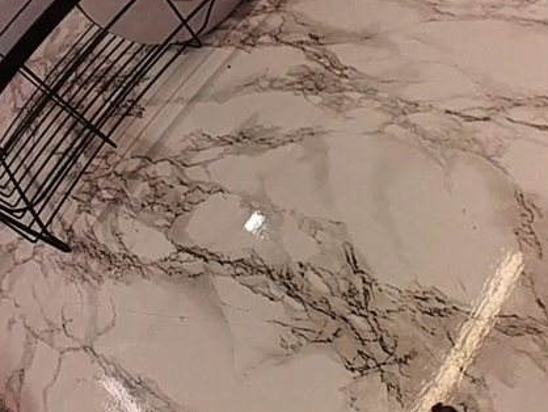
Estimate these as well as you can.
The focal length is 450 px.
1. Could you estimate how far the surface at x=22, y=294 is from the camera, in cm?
~38.4 centimetres
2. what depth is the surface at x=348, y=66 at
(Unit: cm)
~32.9 centimetres
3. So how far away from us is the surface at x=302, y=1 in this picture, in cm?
~39.6 centimetres
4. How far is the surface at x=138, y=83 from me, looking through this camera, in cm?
~45.4 centimetres
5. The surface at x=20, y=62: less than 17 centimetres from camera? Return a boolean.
false
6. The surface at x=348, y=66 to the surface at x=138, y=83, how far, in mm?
~237 millimetres
